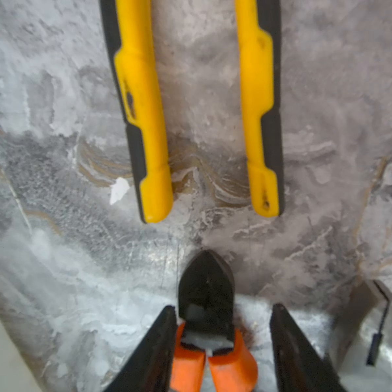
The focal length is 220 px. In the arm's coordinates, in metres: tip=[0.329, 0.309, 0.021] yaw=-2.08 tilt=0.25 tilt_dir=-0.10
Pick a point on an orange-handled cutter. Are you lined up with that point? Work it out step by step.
Orange-handled cutter: pixel (206, 288)
Going straight down, the gripper lands at: (227, 318)
Offset right in the picture ≈ -0.009 m
Offset up in the picture ≈ 0.016 m
Picture right, in the arm's axes = (cos(yaw), sin(yaw)) = (cos(-2.08), sin(-2.08)) = (-0.487, -0.873)
Picture up, in the arm's axes = (-sin(yaw), cos(yaw)) = (0.873, -0.487)
Move = offset right × picture right + offset up × picture up = -0.009 × (-0.487, -0.873) + 0.016 × (0.873, -0.487) = (0.018, 0.000) m
New position = tip + move = (0.329, 0.309) + (0.018, 0.000) = (0.347, 0.309) m
Distance to move = √(0.018² + 0.000²) = 0.018 m
Lined up (within 0.02 m)? 0.018 < 0.02, so yes
